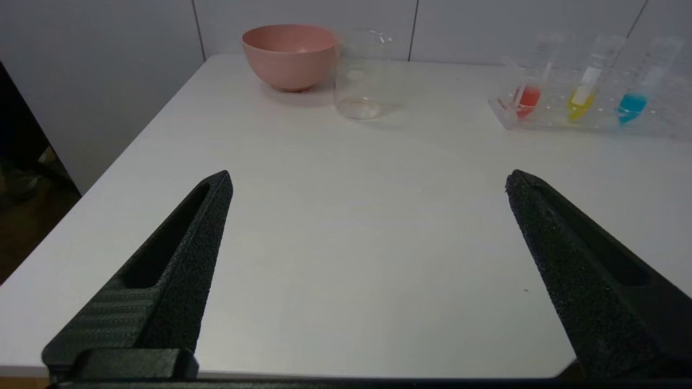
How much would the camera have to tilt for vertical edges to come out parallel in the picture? 42°
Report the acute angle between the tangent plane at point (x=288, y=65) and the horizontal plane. 70°
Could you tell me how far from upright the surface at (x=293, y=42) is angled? 26°
